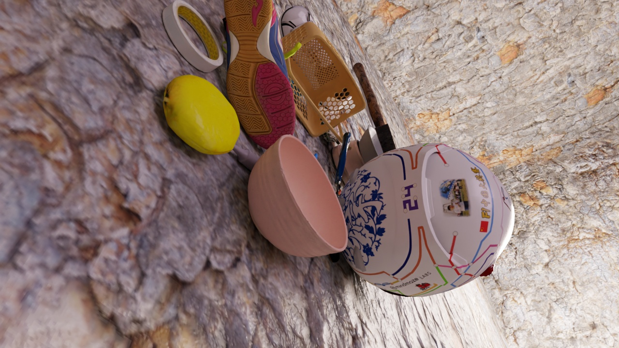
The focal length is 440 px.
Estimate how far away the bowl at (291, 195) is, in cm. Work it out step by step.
Edge pixels: (279, 138), (337, 253)
Real size across the view ~ 15.3 cm
Apparent size = sqrt((337 - 279)**2 + (253 - 138)**2) = 129 px
Distance = focal length * real size / apparent size = 440 * 15.3 / 129 = 52.2 cm
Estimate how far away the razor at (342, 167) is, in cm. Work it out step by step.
Edge pixels: (347, 132), (336, 192)
Real size across the view ~ 11.0 cm
Apparent size = sqrt((347 - 336)**2 + (192 - 132)**2) = 61 px
Distance = focal length * real size / apparent size = 440 * 11.0 / 61 = 79.3 cm
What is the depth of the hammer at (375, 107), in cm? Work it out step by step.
Edge pixels: (358, 62), (390, 150)
Real size across the view ~ 18.9 cm
Apparent size = sqrt((390 - 358)**2 + (150 - 62)**2) = 94 px
Distance = focal length * real size / apparent size = 440 * 18.9 / 94 = 88.5 cm
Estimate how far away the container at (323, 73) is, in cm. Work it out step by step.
Edge pixels: (284, 36), (342, 138)
Real size across the view ~ 21.3 cm
Apparent size = sqrt((342 - 284)**2 + (138 - 36)**2) = 117 px
Distance = focal length * real size / apparent size = 440 * 21.3 / 117 = 80.1 cm
